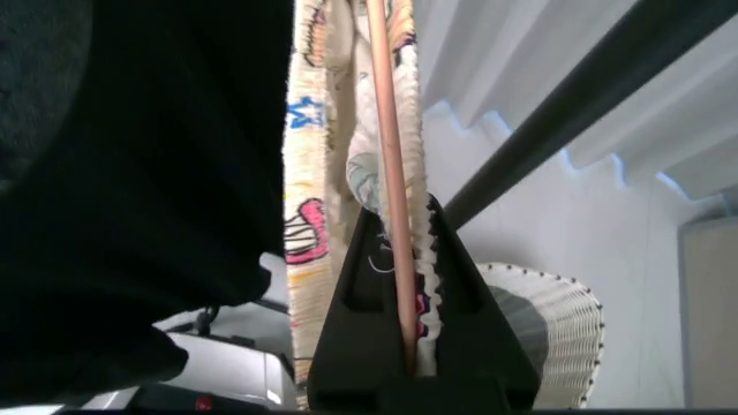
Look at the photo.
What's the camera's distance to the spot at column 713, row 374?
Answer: Around 1019 millimeters.
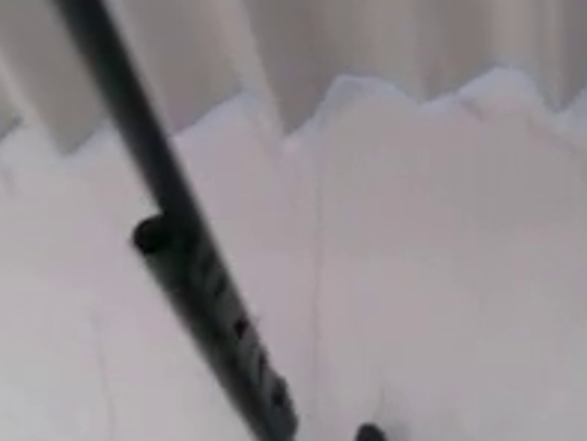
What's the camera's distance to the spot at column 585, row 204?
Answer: Around 1313 millimeters.
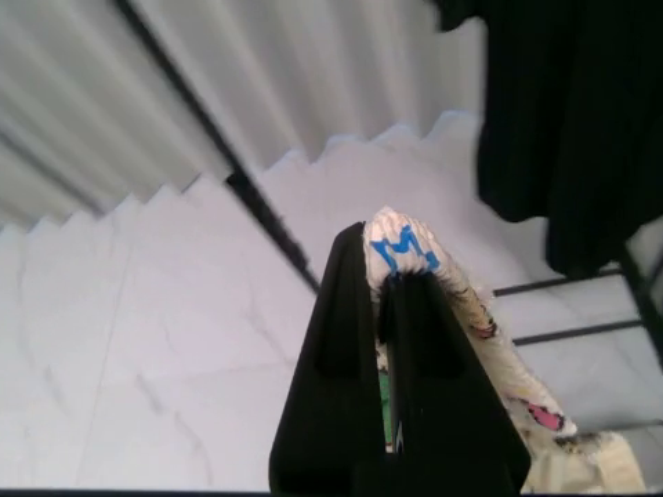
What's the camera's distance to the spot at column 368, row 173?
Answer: Around 1542 millimeters.
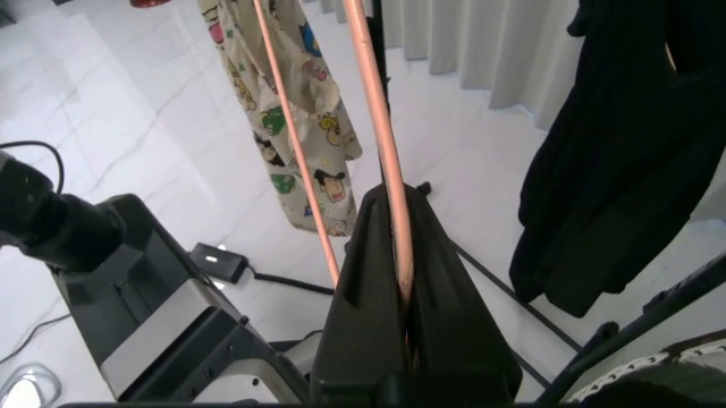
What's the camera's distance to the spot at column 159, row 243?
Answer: Around 485 millimeters.
